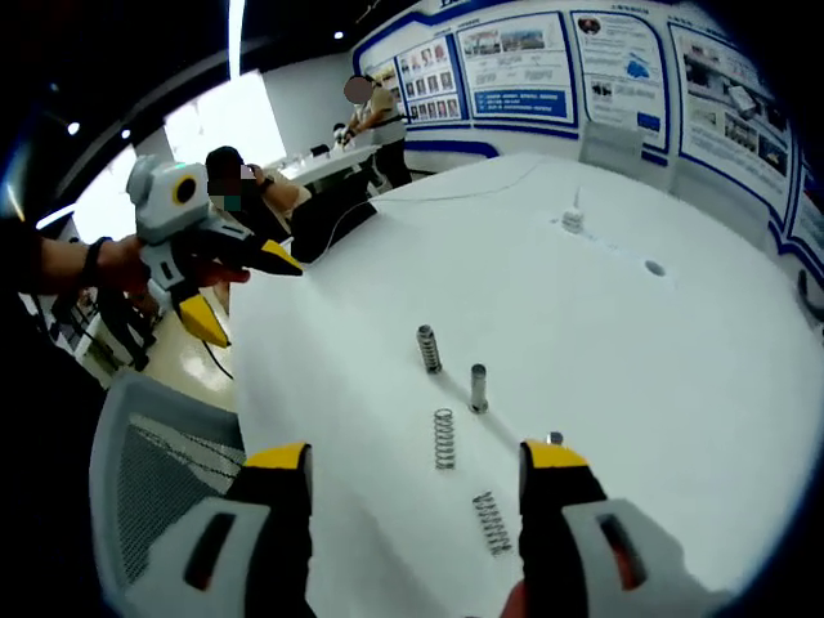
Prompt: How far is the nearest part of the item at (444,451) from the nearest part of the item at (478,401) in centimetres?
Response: 1.7

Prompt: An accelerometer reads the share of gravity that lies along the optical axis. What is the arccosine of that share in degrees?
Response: 49

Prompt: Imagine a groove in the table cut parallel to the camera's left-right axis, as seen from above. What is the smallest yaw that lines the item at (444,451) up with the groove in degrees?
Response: 87

